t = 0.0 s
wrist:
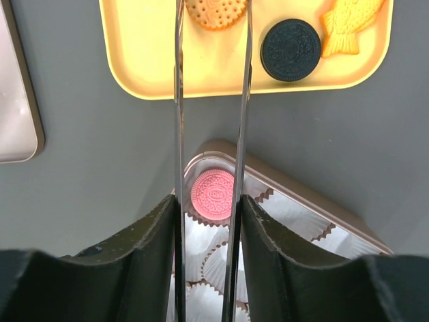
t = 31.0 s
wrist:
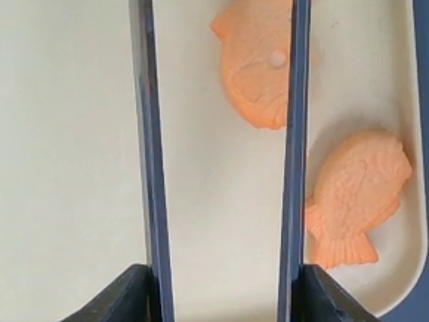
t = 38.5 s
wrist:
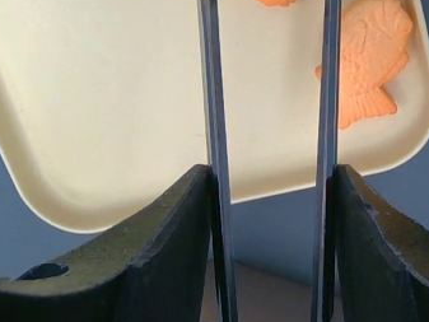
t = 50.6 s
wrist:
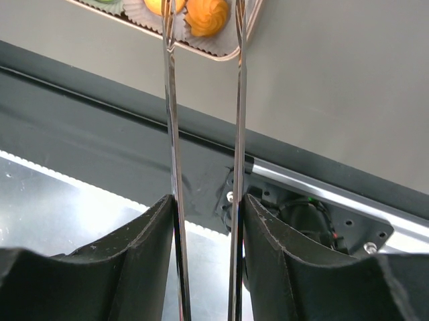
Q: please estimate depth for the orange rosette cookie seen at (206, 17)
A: around 22.4 cm
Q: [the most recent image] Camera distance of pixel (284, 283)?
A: around 6.1 cm
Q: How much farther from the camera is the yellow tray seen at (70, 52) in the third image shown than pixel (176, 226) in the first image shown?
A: 13.1 cm
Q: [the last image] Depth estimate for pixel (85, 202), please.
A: around 39.0 cm
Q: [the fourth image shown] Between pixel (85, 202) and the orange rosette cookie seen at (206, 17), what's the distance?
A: around 31.1 cm
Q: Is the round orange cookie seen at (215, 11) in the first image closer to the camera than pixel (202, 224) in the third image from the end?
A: yes
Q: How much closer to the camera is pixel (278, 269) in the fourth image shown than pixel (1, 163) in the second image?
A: 17.4 cm
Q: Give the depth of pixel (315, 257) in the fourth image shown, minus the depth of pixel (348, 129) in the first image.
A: -16.8 cm
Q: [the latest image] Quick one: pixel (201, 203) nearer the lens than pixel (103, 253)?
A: no
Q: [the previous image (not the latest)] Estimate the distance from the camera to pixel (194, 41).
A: around 23.8 cm
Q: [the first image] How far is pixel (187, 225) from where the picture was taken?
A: around 23.2 cm
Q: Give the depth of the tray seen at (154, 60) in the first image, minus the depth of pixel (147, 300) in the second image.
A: 10.1 cm
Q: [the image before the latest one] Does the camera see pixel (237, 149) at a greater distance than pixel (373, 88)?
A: yes
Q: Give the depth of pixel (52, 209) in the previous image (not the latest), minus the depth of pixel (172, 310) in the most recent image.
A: -15.5 cm
